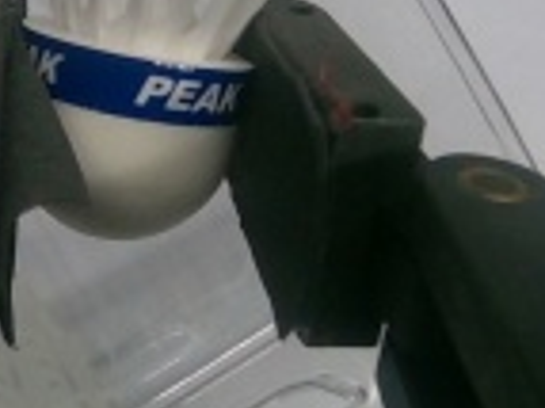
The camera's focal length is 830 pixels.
The camera sees the spot at <322, 280> at a depth of 8.9 centimeters.
The depth of the spot at <531, 74> exceeds that of the spot at <78, 162> by 14.4 centimeters.
Between the spot at <352, 146> and the spot at <108, 333>, the distance is 12.5 centimeters.
The depth of the spot at <432, 387> is 8.1 centimeters.
The spot at <352, 146> lies at roughly 8.4 centimeters from the camera.
